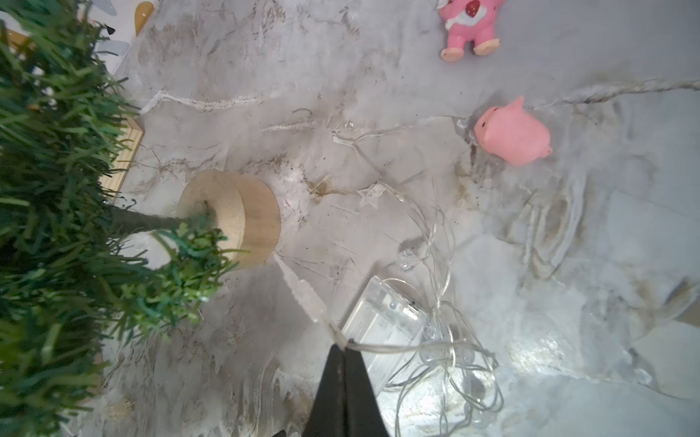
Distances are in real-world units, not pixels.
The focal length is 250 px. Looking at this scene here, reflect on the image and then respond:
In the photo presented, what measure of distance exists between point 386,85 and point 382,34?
0.046 m

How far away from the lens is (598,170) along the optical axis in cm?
16.1

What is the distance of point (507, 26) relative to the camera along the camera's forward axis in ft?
0.605

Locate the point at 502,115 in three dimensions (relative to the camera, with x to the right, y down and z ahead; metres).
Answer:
(0.105, -0.063, 0.162)

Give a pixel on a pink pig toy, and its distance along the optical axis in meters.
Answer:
(513, 136), 0.159 meters

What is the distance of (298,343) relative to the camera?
24.7cm

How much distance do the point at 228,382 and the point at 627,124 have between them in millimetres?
411

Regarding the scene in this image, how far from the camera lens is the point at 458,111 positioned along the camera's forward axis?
0.644ft

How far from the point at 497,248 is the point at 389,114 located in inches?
5.33

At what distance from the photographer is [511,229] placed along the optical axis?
0.589ft

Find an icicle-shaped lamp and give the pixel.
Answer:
(299,291)

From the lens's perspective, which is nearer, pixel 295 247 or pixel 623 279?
pixel 623 279

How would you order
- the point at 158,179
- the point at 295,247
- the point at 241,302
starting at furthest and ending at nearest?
the point at 158,179, the point at 241,302, the point at 295,247

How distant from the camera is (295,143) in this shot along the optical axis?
0.843ft

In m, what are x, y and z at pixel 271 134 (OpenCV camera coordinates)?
(-0.081, -0.084, 0.270)

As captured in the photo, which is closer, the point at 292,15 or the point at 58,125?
the point at 58,125

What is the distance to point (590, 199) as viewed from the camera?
0.162 metres

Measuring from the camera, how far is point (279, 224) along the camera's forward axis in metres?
0.259

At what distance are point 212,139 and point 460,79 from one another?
0.281 metres
